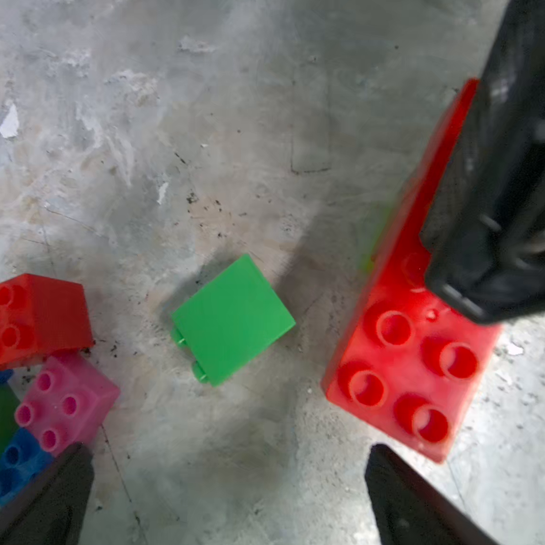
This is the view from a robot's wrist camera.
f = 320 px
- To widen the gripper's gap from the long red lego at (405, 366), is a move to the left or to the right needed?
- Left
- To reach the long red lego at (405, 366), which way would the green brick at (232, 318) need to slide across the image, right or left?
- Right
